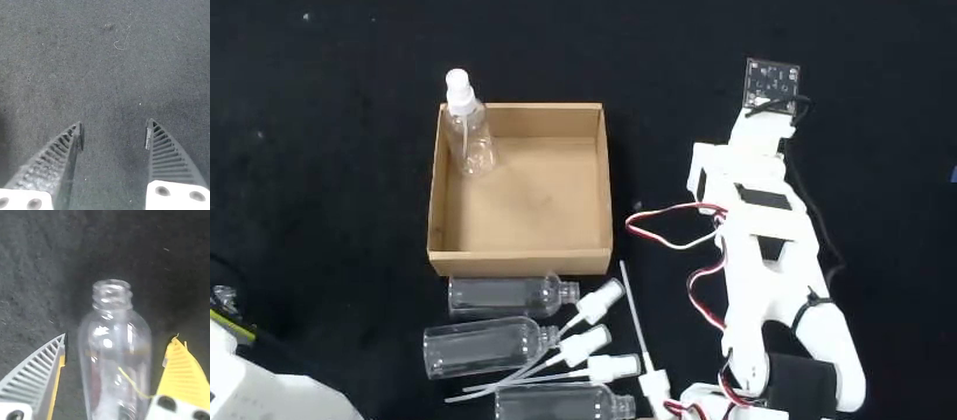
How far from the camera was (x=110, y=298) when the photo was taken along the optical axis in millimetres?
115

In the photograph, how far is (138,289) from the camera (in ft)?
0.403

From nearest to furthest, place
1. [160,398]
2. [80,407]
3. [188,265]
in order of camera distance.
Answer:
1. [160,398]
2. [188,265]
3. [80,407]

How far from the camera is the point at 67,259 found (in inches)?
4.48

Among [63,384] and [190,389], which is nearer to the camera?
[190,389]

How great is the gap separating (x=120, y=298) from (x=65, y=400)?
3.88 inches

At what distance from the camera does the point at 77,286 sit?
0.120 metres

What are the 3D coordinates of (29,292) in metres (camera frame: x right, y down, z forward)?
(-0.047, -0.014, 0.121)

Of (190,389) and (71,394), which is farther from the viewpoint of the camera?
(71,394)

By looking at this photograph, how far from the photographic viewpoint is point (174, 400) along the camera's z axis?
0.081 metres

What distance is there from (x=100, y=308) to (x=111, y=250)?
1.33 inches

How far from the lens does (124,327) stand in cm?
11.9

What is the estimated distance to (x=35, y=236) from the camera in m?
0.108

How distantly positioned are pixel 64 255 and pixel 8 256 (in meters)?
0.033

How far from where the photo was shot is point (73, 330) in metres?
0.132

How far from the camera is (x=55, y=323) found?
0.428ft

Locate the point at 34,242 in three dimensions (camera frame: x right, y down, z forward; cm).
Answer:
(-4.0, -4.1, 10.9)

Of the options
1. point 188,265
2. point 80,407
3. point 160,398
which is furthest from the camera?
point 80,407

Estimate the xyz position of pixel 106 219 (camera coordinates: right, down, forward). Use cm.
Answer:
(0.1, -5.1, 10.6)

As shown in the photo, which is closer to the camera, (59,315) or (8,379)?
(8,379)

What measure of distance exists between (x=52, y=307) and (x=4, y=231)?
0.051 metres

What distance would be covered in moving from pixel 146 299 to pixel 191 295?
27 millimetres
